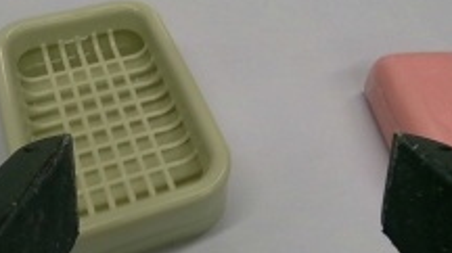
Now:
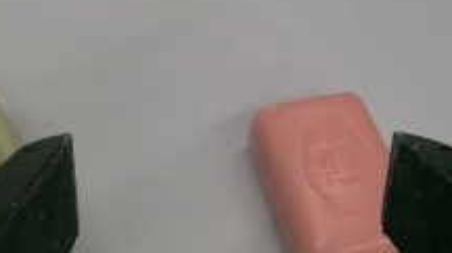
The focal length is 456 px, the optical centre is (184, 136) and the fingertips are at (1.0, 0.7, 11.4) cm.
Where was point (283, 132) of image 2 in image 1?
[405, 77]
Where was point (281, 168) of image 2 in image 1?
[404, 103]
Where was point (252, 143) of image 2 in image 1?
[369, 88]
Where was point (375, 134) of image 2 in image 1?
out of view
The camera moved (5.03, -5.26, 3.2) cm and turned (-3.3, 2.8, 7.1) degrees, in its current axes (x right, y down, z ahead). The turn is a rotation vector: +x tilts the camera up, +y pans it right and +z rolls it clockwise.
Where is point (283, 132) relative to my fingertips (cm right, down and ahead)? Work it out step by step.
In image 1: (405, 77)
Lens distortion: small
With the camera's turn undone = (405, 77) rotated by (3.3, -2.8, -7.1) degrees = (370, 26)
Disparity in y = 26 − 132 = -106 px
Pixels from centre = 26 − 136 = -110 px
Depth = (focal length × move down − pixels from centre × move ahead) / disparity = (456 × (-5.26) − (-110) × 3.2) / (-106) = (-2398.56 − (-352)) / (-106) = -2046.56 / (-106) = 19.3 cm
Right of the camera = (x − centre x) × depth / focal length = (283 − 184) × 19.3 / 456 = 4.2 cm
Down from the camera = (y − centre y) × depth / focal length = (132 − 136) × 19.3 / 456 = -0.2 cm
Offset = (right, down, depth) − fingertips = (4.2, -0.2, 19.3) − (1.0, 0.7, 11.4) = (3.2, -0.9, 7.9) cm
Between the fingers? no
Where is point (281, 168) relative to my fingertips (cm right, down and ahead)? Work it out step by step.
In image 1: (404, 103)
Lens distortion: small
With the camera's turn undone = (404, 103) rotated by (3.3, -2.8, -7.1) degrees = (371, 52)
Disparity in y = 52 − 168 = -116 px
Pixels from centre = 52 − 136 = -84 px
Depth = (focal length × move down − pixels from centre × move ahead) / disparity = (456 × (-5.26) − (-84) × 3.2) / (-116) = (-2398.56 − (-268.8)) / (-116) = -2129.76 / (-116) = 18.4 cm
Right of the camera = (x − centre x) × depth / focal length = (281 − 184) × 18.4 / 456 = 3.9 cm
Down from the camera = (y − centre y) × depth / focal length = (168 − 136) × 18.4 / 456 = 1.3 cm
Offset = (right, down, depth) − fingertips = (3.9, 1.3, 18.4) − (1.0, 0.7, 11.4) = (2.9, 0.6, 7.0) cm
Between the fingers? no
